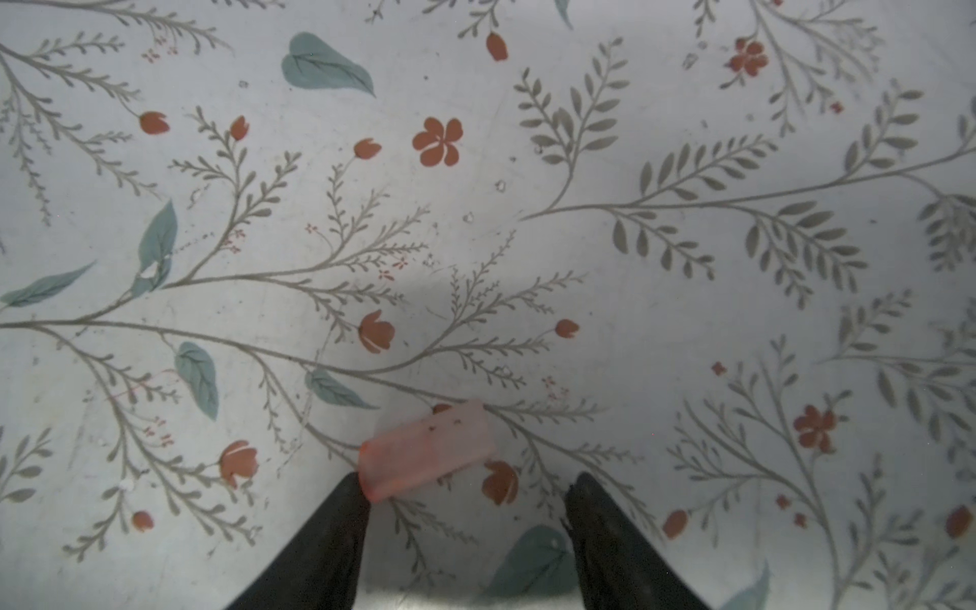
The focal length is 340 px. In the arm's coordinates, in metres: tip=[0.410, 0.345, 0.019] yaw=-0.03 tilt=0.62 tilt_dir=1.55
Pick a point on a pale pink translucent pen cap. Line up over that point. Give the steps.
Pale pink translucent pen cap: pixel (435, 446)
Spot straight below the gripper: (466, 484)
Offset right in the image ≈ -0.009 m
Offset up in the image ≈ 0.011 m
Image right, in the arm's axes = (cos(yaw), sin(yaw)) = (cos(-0.03), sin(-0.03)) = (1.000, -0.030)
Image up, in the arm's axes = (-sin(yaw), cos(yaw)) = (0.030, 1.000)
Move = offset right * image right + offset up * image up = -0.009 * (1.000, -0.030) + 0.011 * (0.030, 1.000) = (-0.009, 0.011) m
Goal = tip + move = (0.410, 0.345) + (-0.009, 0.011) = (0.401, 0.356) m
Length of the move = sqrt((-0.009)^2 + 0.011^2) = 0.014 m
Lined up to begin with (within 0.02 m)? 0.014 < 0.02, so yes
